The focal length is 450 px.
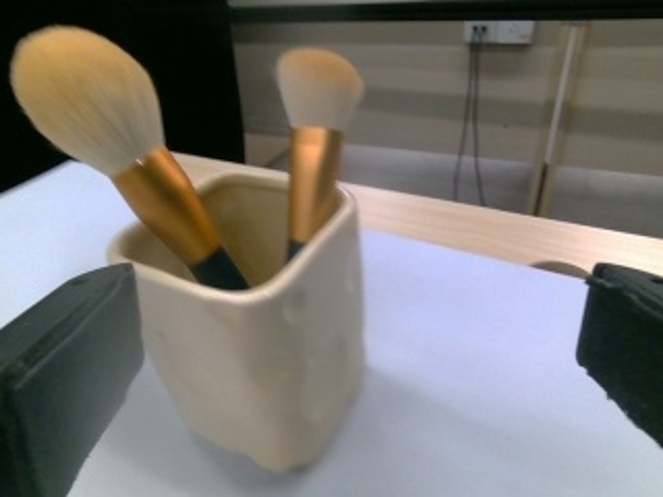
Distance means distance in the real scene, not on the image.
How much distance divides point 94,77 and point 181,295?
0.078 meters

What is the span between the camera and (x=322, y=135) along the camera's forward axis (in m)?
0.177

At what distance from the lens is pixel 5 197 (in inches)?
18.65

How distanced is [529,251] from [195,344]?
28.4 centimetres

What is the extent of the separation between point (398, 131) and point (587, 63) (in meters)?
0.550

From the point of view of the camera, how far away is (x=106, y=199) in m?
0.446

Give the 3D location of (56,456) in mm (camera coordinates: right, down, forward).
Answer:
(-38, 29, 61)

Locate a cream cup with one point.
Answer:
(257, 363)

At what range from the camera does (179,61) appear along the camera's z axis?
4.001 ft

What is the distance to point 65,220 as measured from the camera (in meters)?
0.419

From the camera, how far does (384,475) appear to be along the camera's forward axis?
201 millimetres

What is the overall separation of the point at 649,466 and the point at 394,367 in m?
0.118

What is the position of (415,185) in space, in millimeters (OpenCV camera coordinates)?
(291, -220, 1580)

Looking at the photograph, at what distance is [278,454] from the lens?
0.192m

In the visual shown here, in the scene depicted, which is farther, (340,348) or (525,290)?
(525,290)

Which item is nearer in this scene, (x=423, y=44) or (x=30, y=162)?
(x=30, y=162)

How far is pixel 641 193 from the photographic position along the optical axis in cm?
132.4

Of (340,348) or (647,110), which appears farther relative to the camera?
(647,110)
